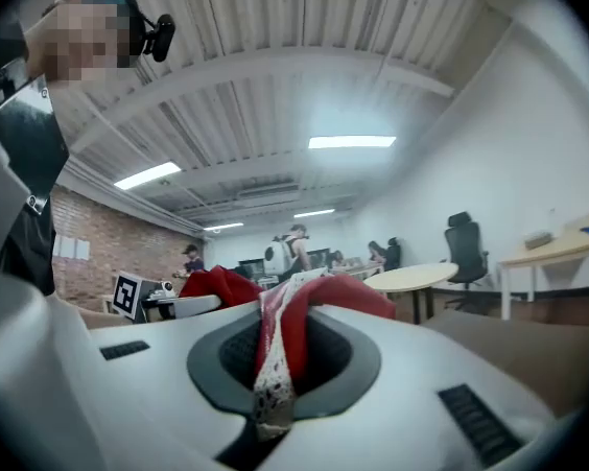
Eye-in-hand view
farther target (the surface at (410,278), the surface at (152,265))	the surface at (152,265)
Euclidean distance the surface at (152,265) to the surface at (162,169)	9.2 ft
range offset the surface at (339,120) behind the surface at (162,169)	1.6 ft
